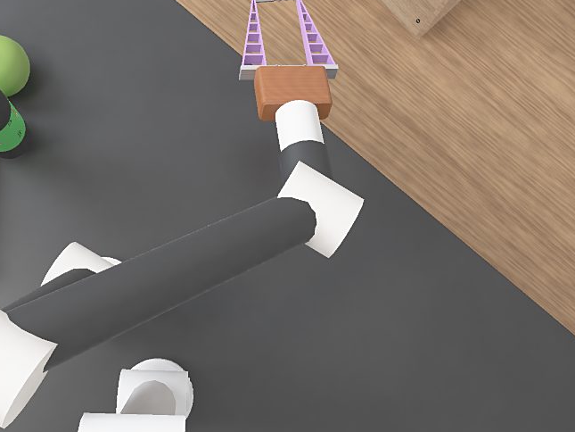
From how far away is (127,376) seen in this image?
0.826m

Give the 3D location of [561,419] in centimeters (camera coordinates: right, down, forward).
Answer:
(37.8, 28.0, 100.2)

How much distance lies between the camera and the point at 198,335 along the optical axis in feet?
3.131

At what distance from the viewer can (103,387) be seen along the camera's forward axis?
3.042 ft

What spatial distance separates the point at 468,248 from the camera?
1.024m

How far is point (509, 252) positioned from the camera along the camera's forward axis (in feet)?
6.242

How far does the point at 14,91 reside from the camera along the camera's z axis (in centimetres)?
93.8

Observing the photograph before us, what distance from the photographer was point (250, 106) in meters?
1.015

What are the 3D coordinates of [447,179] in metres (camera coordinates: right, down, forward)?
(0.423, -0.095, 1.912)

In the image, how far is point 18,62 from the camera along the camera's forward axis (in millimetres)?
919

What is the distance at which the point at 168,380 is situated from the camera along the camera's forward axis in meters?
0.827

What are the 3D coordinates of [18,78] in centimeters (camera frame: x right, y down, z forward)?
(-35.0, -17.8, 92.5)
